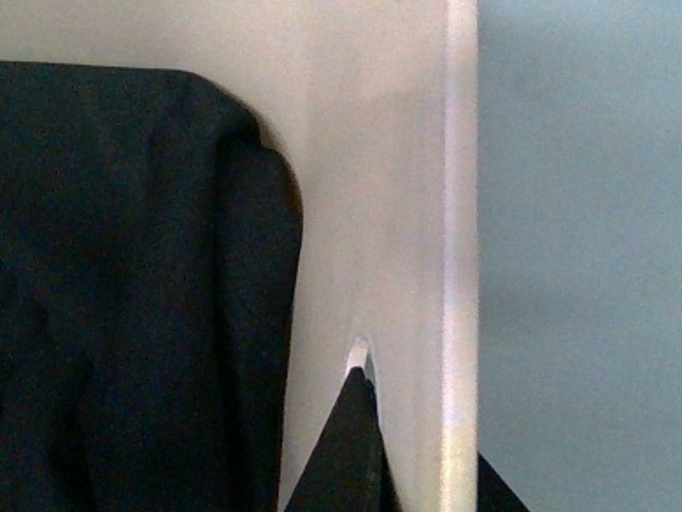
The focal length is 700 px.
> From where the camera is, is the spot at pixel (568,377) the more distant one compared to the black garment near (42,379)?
yes
